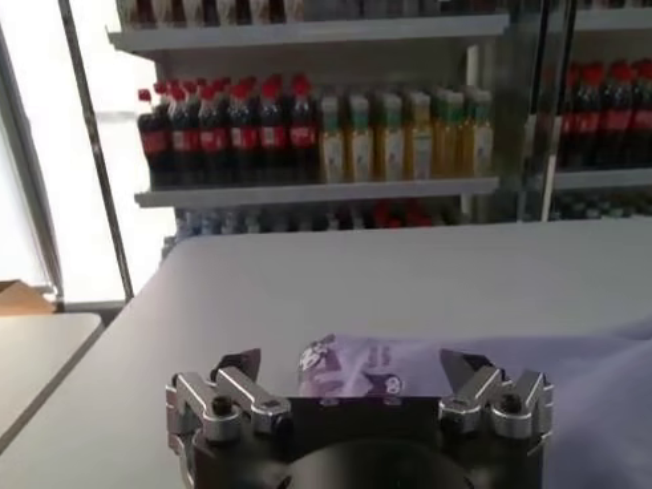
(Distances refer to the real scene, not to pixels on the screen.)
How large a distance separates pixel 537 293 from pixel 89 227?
6.185ft

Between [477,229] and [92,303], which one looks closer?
[477,229]

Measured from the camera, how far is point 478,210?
4.336 ft

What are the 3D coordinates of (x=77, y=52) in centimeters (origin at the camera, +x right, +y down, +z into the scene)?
(-50.6, -39.0, 89.1)

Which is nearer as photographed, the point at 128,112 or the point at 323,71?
the point at 323,71

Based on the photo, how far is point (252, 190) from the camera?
1073mm

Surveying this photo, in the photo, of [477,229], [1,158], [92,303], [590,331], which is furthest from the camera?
[92,303]

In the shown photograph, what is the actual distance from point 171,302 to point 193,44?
785 mm

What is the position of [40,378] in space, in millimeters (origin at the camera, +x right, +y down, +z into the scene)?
(-204, 95, 308)

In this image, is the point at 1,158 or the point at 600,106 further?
the point at 1,158

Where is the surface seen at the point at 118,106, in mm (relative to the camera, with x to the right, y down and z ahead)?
(-753, -498, 1590)

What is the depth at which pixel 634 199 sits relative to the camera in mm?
1342

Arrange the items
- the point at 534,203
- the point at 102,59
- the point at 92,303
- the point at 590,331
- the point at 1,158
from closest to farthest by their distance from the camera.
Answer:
1. the point at 590,331
2. the point at 534,203
3. the point at 102,59
4. the point at 1,158
5. the point at 92,303

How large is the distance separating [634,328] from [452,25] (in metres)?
0.844

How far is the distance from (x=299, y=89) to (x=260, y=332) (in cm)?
80.1

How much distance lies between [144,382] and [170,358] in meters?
0.030

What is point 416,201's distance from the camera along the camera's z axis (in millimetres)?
1310

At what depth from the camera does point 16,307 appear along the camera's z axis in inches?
68.96

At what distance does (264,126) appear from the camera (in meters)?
1.045

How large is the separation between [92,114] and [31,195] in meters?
1.101

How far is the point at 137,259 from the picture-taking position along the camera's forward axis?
1.807m

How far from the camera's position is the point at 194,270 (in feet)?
1.577

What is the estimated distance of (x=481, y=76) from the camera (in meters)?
1.306
